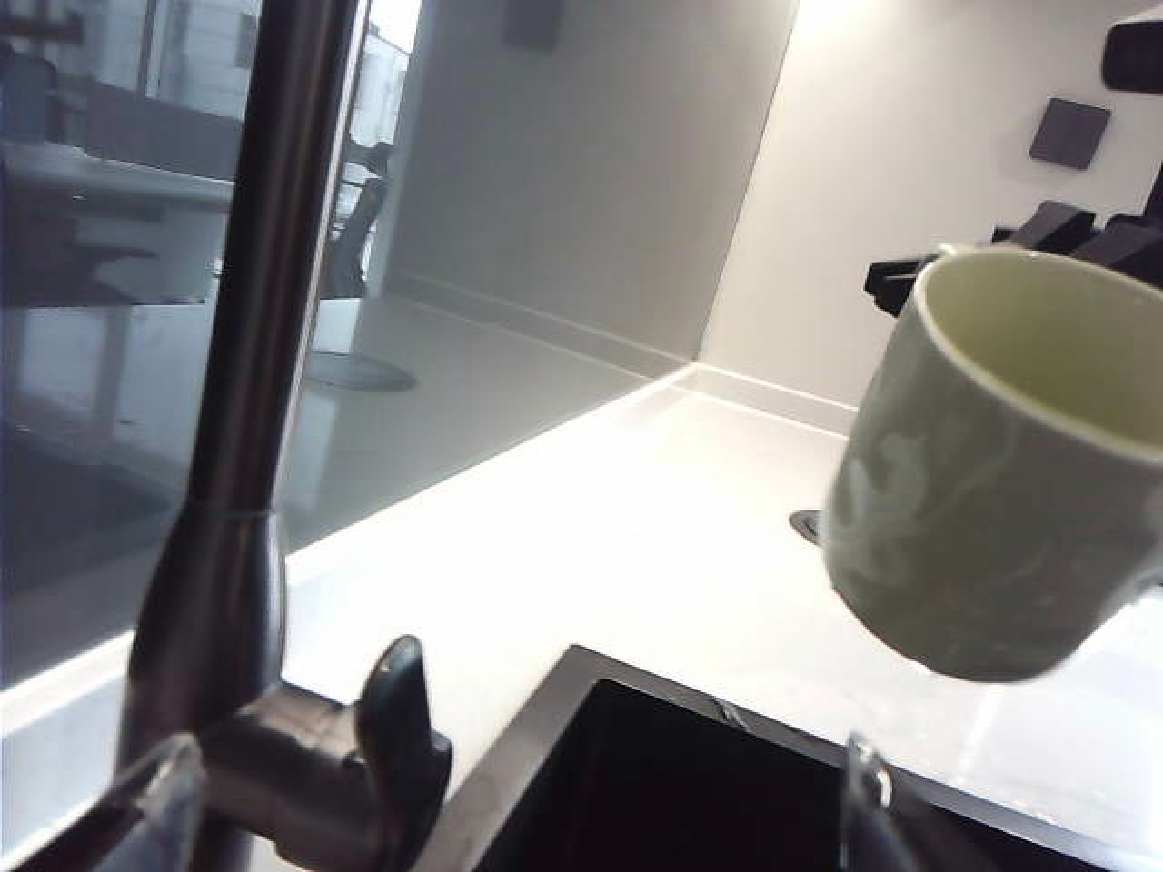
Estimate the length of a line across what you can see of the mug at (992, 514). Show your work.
Real size: about 12.7 cm
Edge pixels: (992, 247), (992, 680)
Size in the image = 680 - 247 = 433 px
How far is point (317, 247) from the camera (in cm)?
20.6
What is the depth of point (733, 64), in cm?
102.5
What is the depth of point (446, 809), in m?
0.33
